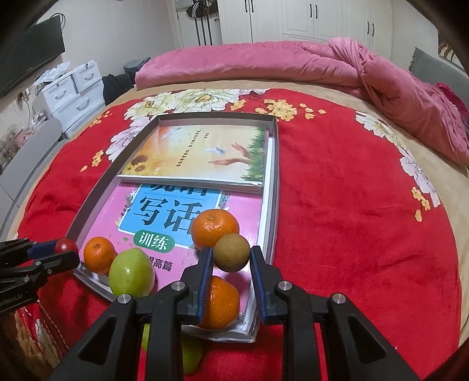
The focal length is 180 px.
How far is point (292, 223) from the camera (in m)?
0.173
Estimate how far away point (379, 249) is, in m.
0.142
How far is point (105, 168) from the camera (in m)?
0.250
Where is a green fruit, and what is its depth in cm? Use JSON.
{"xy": [131, 271], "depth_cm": 11.9}
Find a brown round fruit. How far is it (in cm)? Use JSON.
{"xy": [232, 250], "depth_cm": 10.9}
